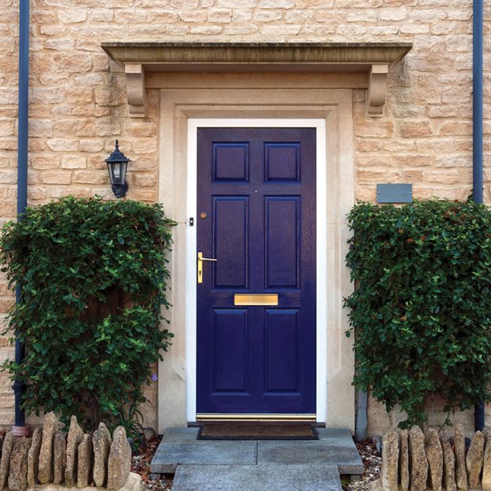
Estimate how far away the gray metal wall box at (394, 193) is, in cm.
526.6
